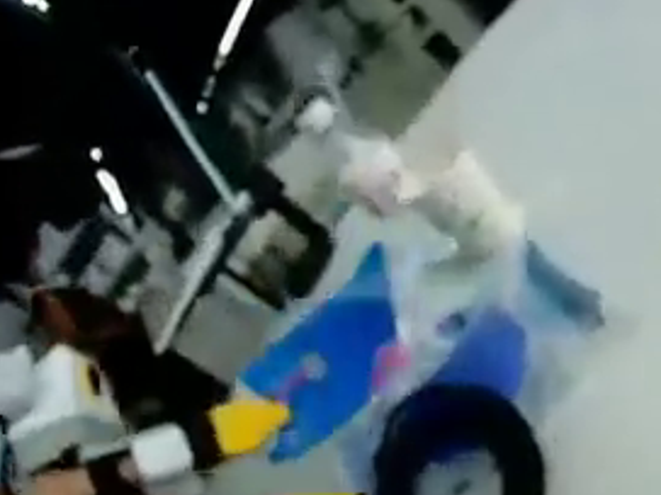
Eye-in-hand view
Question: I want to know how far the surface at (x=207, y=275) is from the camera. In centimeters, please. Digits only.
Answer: 77.3

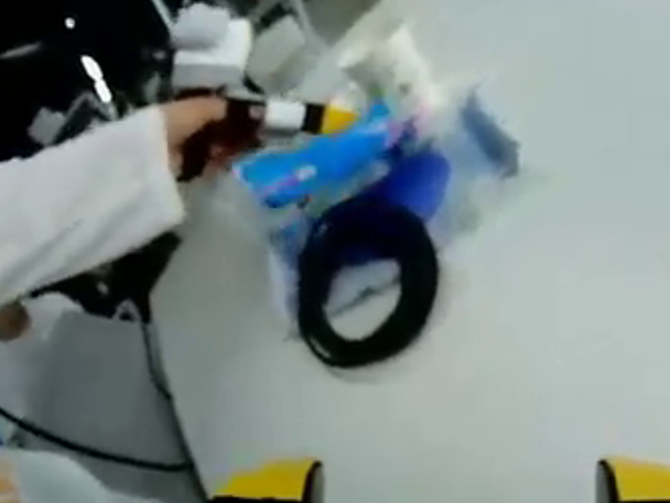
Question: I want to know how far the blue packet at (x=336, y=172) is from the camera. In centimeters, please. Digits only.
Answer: 29.7

